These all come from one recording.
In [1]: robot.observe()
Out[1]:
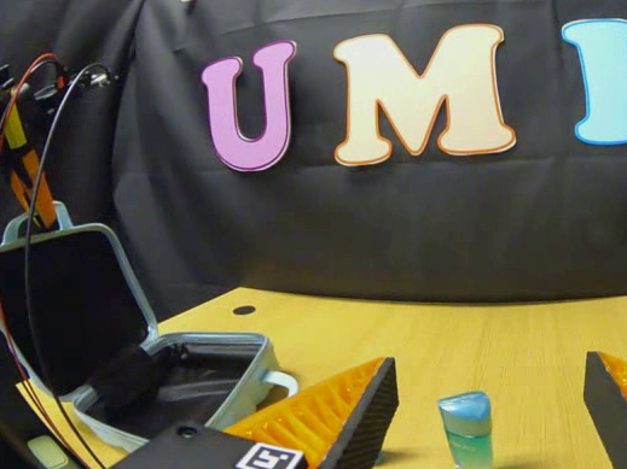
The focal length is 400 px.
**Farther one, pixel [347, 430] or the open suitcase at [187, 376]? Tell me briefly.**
the open suitcase at [187, 376]

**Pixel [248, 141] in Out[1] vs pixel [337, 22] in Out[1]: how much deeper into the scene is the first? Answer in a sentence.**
My estimate is 14.0 cm.

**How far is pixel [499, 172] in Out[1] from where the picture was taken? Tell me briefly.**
Looks like 66.4 cm.

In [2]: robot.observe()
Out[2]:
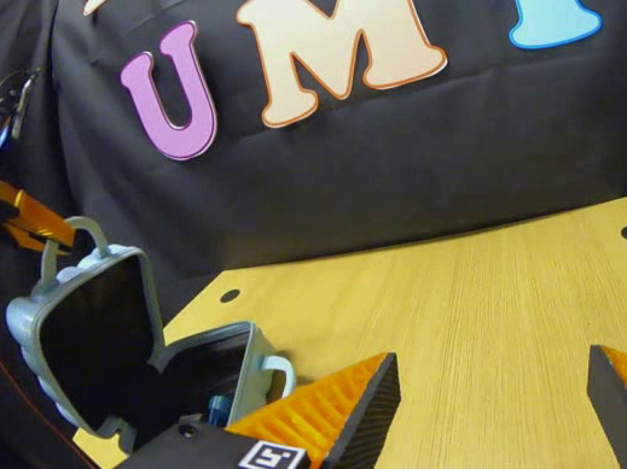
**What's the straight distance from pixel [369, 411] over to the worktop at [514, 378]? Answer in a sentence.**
My estimate is 35.4 cm.

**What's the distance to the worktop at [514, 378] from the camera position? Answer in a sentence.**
I'd estimate 38.0 cm.

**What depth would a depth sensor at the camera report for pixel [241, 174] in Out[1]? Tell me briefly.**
Looks like 95.2 cm.

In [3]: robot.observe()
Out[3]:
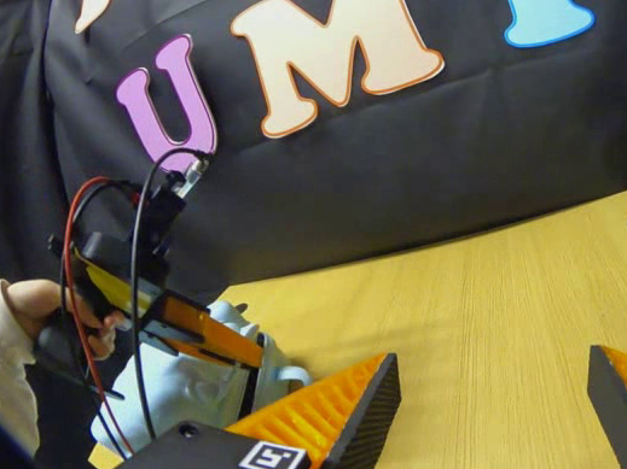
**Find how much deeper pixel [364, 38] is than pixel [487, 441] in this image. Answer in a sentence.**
Depth difference is 30.4 cm.

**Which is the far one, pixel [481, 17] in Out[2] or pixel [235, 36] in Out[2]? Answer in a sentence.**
Pixel [235, 36] in Out[2] is further away.

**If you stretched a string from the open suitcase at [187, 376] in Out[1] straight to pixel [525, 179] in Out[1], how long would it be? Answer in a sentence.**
The distance is about 75.7 cm.

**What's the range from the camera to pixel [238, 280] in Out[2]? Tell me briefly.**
Close to 100.7 cm.

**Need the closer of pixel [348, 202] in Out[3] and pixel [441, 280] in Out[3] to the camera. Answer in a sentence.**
The nearer one is pixel [441, 280] in Out[3].

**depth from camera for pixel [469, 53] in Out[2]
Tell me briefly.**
Roughly 56.1 cm from the viewpoint.

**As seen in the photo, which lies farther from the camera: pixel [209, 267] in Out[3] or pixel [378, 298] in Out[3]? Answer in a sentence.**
Pixel [209, 267] in Out[3] is farther.

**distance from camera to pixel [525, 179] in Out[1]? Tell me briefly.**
64.2 cm from the camera.

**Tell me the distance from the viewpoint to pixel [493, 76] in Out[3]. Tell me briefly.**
Close to 56.6 cm.

